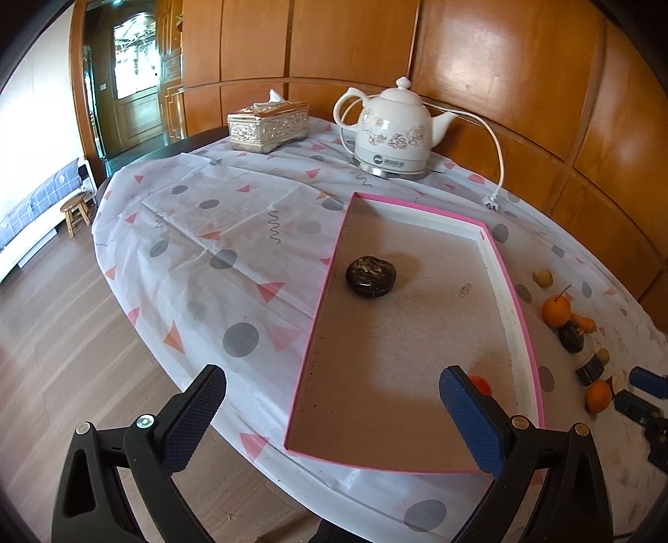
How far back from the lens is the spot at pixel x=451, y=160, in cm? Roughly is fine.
Looks like 47 centimetres.
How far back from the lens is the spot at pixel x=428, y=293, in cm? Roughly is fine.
Looks like 24 centimetres.
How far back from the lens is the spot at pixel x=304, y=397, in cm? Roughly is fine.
Looks like 17 centimetres.
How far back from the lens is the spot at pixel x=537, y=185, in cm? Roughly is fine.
Looks like 38 centimetres.
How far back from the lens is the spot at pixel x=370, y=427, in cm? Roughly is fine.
Looks like 16 centimetres.
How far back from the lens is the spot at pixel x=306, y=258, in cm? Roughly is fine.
Looks like 27 centimetres.
